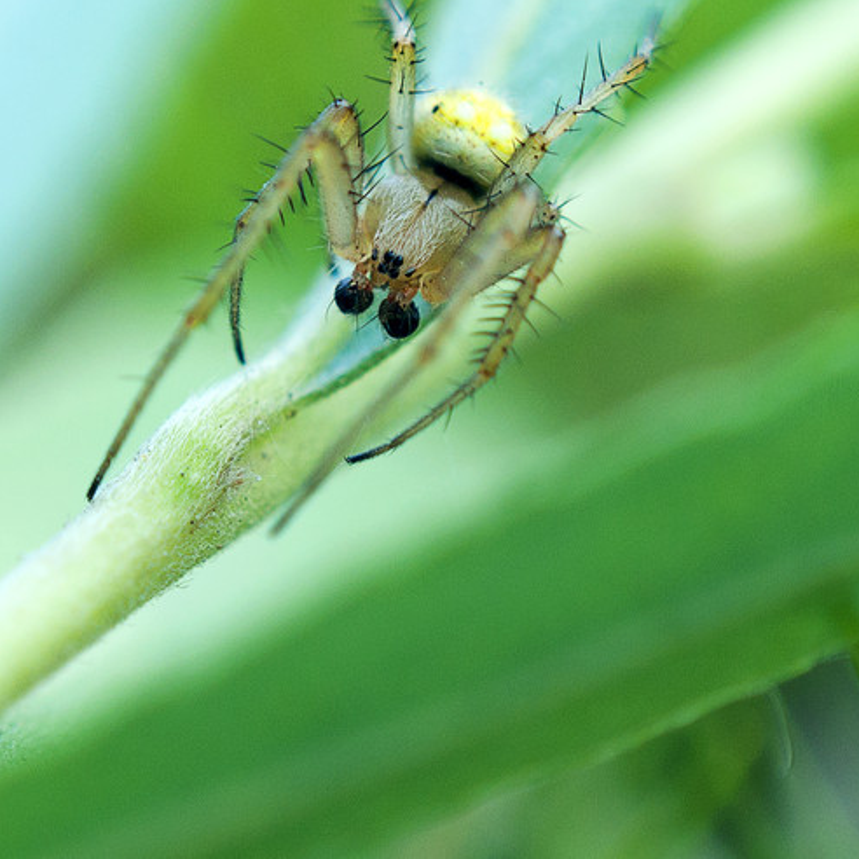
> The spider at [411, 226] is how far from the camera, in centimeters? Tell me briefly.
Maybe 3.1 cm.
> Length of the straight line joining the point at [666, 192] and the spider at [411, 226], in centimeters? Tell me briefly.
Just about 0.4 cm.
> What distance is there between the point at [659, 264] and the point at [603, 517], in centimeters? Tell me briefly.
My estimate is 1.3 cm.
